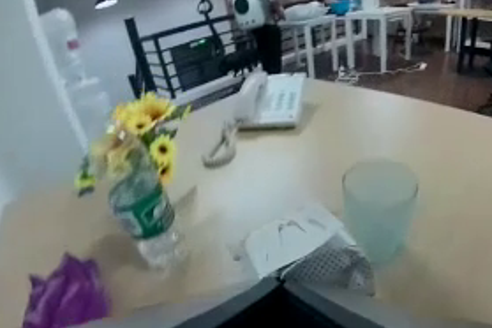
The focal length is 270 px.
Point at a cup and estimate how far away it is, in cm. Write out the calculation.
Location: (380, 189)
Edges: (344, 202), (409, 218)
Apparent size = √((409 - 344)² + (218 - 202)²) = 67 px
Physical size ≈ 6.9 cm
Distance from the camera = focal length × physical size / apparent size = 270 × 6.9 / 67 = 27.8 cm
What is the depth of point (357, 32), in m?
4.67
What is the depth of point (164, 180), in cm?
36.6
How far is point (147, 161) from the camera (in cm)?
27.9
